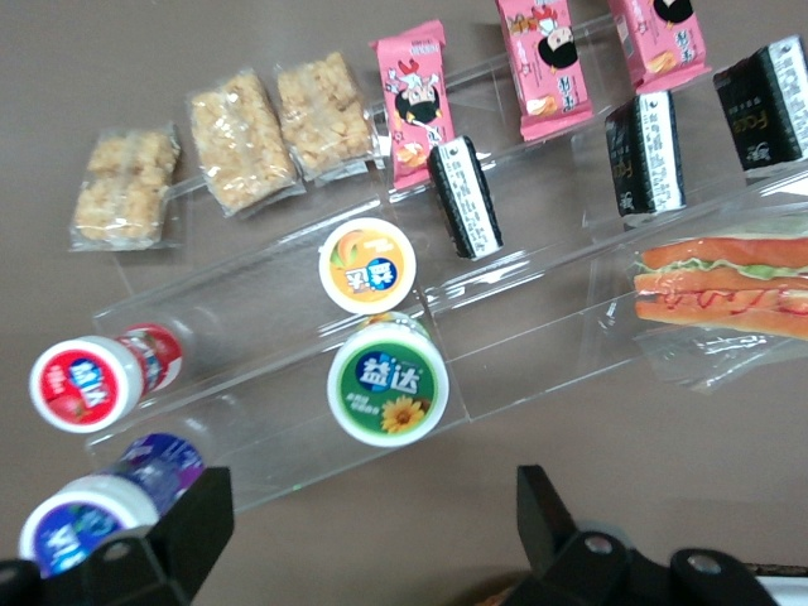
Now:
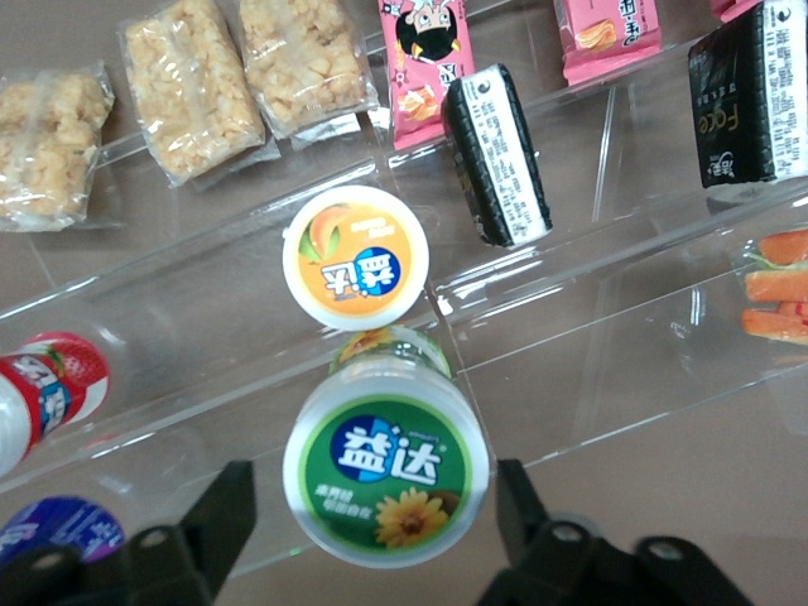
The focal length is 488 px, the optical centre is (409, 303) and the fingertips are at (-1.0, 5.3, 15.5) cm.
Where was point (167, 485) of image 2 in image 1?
[232, 427]
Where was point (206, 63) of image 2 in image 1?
[253, 125]
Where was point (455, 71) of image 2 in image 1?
[438, 131]
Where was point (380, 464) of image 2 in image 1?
[384, 380]
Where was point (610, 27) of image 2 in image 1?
[552, 99]
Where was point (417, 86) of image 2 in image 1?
[410, 142]
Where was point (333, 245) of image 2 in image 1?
[353, 257]
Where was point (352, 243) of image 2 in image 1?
[365, 255]
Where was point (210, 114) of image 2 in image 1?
[256, 162]
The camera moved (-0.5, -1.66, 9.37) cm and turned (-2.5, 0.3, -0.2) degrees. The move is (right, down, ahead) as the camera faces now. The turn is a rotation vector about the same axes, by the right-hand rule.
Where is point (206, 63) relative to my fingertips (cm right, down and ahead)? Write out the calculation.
Match in image 1: (253, 125)
Lens distortion: small
Corrected for the turn = (253, 125) rotated by (2.5, -0.3, 0.2) degrees = (248, 100)
Shift in x = 248 − 206 = 42 px
Pixels from centre = 248 − 409 = -161 px
Depth = (focal length × move right − pixels from centre × move ahead) / shift = (488 × (-0.5) − (-161) × 9.37) / 42 = (-244 − (-1508.57)) / 42 = 1264.57 / 42 = 30.1 cm
Right of the camera ≈ -12.7 cm
Down from the camera ≈ -15.0 cm
Offset = (right, down, depth) − fingertips = (-12.7, -15.0, 30.1) − (-1.0, 5.3, 15.5) = (-11.7, -20.3, 14.6) cm
Is that point where the fingertips would close? no
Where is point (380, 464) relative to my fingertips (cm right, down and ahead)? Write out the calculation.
Match in image 1: (384, 380)
Lens distortion: small
Corrected for the turn = (384, 380) rotated by (2.5, -0.3, 0.2) degrees = (381, 358)
Shift in y = 358 − 464 = -106 px
Pixels from centre = 358 − 303 = 55 px
Depth = (focal length × move down − pixels from centre × move ahead) / shift = (488 × (-1.66) − 55 × 9.37) / (-106) = (-810.08 − 515.35) / (-106) = -1325.43 / (-106) = 12.5 cm
Right of the camera = (x − centre x) × depth / focal length = (380 − 409) × 12.5 / 488 = -0.7 cm
Down from the camera = (y − centre y) × depth / focal length = (464 − 303) × 12.5 / 488 = 4.1 cm
Offset = (right, down, depth) − fingertips = (-0.7, 4.1, 12.5) − (-1.0, 5.3, 15.5) = (0.3, -1.2, -3.0) cm
Is that point where the fingertips would close? maybe
